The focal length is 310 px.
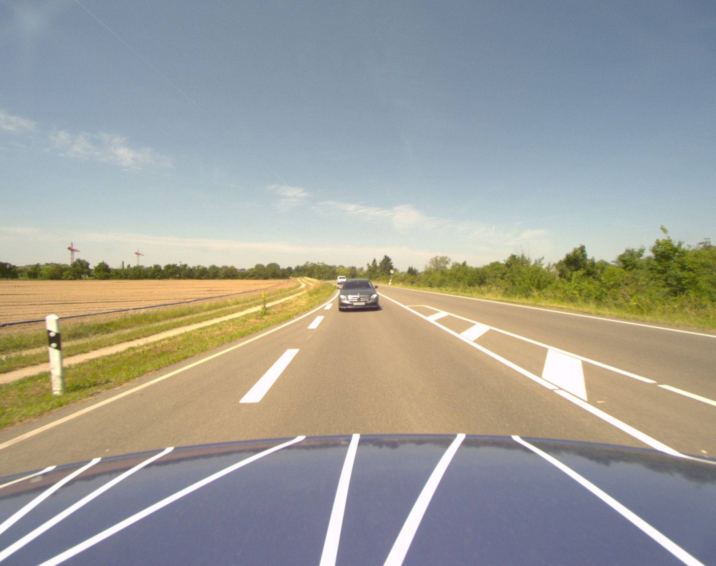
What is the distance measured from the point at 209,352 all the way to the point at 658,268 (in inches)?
1161

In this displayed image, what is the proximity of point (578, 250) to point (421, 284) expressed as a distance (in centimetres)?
1891

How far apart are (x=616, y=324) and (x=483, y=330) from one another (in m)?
4.46

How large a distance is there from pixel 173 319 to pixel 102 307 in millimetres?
9601

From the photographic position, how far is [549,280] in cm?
2180

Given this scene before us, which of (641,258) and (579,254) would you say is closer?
(641,258)

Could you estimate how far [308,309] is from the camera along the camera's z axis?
52.3 ft

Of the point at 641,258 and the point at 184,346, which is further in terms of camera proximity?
the point at 641,258

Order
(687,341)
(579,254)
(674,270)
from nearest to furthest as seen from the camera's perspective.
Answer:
(687,341) → (674,270) → (579,254)

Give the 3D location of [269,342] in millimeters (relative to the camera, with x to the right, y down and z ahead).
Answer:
(-2411, 1605, 8447)

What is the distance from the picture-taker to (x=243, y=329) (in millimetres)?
10417

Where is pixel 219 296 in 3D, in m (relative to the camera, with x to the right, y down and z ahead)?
(-12.84, 1.24, 28.69)

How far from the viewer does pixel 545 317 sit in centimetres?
1152

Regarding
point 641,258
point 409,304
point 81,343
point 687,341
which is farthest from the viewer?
point 641,258

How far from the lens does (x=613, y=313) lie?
1349 cm

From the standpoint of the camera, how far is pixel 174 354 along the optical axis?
7.12m

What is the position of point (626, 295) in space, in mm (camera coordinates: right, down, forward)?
(12443, 575, 14513)

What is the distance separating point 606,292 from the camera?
15.1 m

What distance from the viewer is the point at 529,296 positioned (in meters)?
22.0

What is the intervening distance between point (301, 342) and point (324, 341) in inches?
24.3

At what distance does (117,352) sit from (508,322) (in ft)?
39.0

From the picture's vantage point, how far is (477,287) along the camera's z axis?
28750mm

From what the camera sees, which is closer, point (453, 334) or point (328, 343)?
point (328, 343)
